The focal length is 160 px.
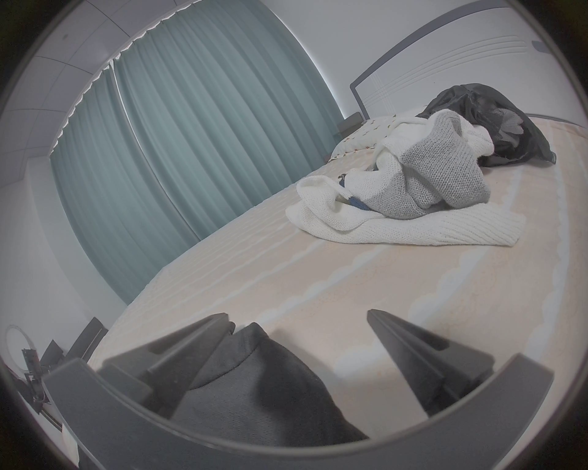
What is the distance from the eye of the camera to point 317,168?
139.1 centimetres

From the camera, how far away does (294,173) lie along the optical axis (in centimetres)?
134.3

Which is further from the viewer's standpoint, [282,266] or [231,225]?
[231,225]

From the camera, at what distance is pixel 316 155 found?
134.6cm

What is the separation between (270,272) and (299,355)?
0.434 feet

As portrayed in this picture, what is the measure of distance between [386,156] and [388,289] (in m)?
0.147

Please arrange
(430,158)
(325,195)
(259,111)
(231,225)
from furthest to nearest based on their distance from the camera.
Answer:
(259,111) → (231,225) → (325,195) → (430,158)

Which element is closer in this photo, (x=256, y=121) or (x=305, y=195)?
(x=305, y=195)

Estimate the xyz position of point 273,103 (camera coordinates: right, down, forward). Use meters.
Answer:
(-0.170, -1.113, 1.103)

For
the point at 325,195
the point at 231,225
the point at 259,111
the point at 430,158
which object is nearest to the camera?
the point at 430,158

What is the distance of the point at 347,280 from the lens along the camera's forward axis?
5.48 inches

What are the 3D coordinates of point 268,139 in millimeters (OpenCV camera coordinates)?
(-214, -803, 1194)

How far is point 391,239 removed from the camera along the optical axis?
140 millimetres

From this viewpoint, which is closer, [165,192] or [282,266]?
[282,266]

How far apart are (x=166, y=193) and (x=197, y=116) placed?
72.3 centimetres

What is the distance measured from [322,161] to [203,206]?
1146 mm

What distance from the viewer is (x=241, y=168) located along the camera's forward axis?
1.234m

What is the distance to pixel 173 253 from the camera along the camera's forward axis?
4.542 feet

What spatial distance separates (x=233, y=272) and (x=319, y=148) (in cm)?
140.9

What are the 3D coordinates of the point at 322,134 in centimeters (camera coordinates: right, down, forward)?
(26.1, -93.2, 130.3)

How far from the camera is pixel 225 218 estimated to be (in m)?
1.358

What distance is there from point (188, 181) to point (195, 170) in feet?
0.373

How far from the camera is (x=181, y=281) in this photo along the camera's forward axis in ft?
1.415
